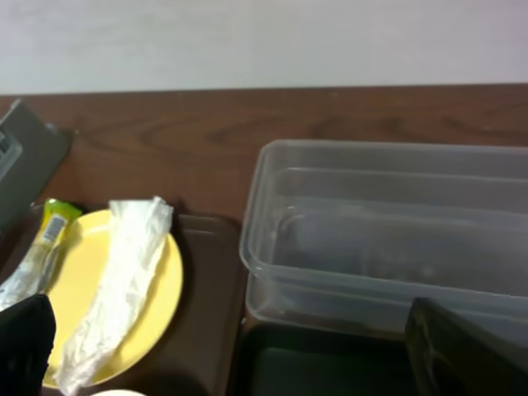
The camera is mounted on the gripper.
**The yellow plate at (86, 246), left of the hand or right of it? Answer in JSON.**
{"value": "left"}

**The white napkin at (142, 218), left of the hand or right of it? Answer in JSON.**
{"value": "left"}

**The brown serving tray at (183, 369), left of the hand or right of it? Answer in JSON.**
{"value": "left"}

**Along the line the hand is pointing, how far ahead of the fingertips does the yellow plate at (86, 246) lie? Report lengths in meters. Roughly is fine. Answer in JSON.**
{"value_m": 0.27}

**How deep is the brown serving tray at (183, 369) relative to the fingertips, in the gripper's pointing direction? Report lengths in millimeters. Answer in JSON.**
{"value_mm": 152}

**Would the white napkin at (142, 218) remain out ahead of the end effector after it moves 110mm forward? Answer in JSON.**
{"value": true}

